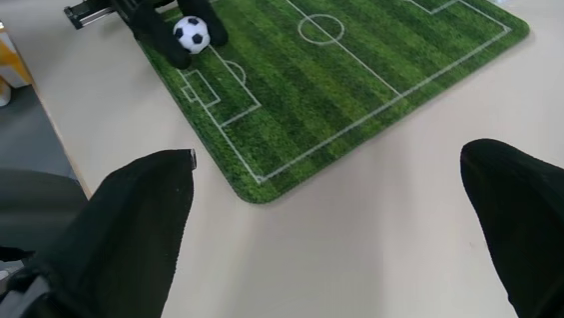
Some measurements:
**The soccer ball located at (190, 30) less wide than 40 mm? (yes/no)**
Yes.

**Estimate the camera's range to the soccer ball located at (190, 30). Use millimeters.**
242 mm.

